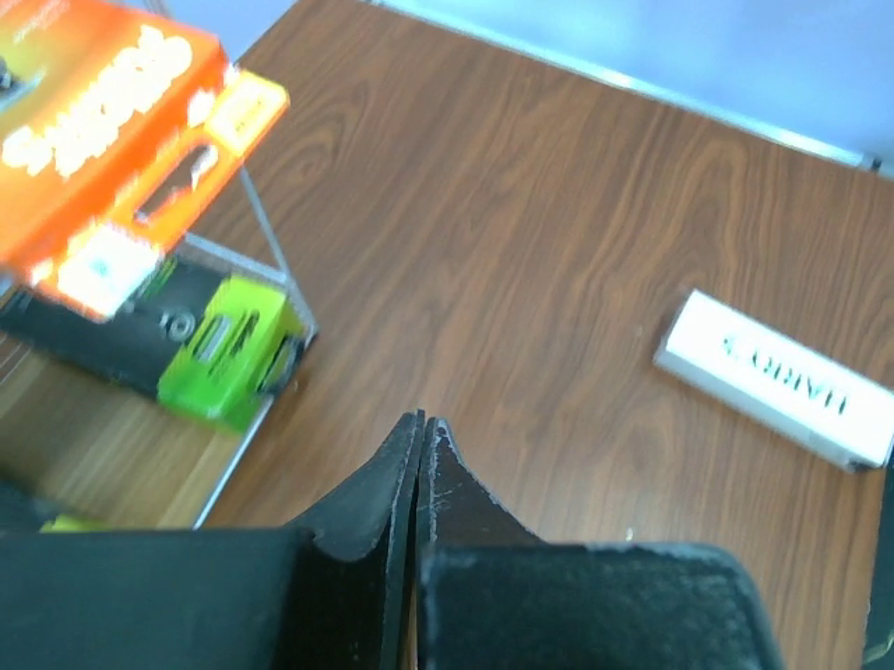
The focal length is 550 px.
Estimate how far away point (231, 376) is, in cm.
35.7
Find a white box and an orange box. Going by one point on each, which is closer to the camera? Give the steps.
White box: pixel (836, 412), depth ≈ 38.8 cm
Orange box: pixel (129, 101), depth ≈ 17.3 cm
Compare the depths: 17.3 < 38.8
Answer: orange box
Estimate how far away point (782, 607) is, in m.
0.364
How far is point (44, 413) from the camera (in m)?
0.400
